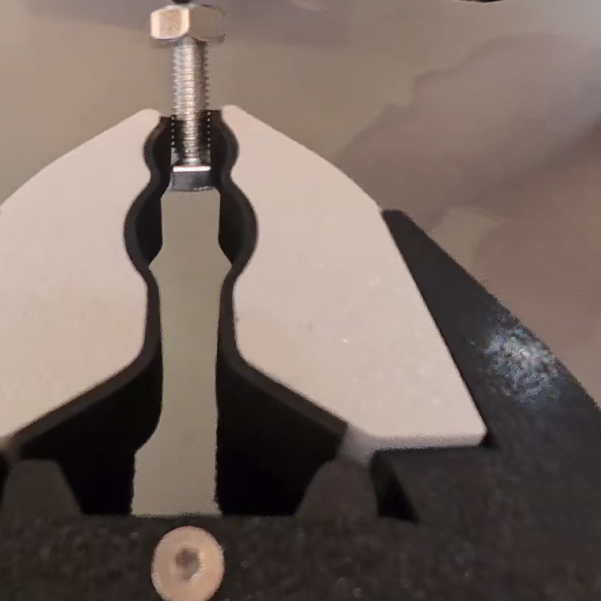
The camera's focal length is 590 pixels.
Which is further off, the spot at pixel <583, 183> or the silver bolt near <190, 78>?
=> the spot at pixel <583, 183>
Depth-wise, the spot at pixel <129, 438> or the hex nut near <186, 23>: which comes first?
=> the spot at pixel <129, 438>
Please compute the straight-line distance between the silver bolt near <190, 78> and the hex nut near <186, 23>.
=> 1.2 cm
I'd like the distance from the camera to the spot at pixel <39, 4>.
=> 32.5 cm
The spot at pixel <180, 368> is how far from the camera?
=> 22.3 cm
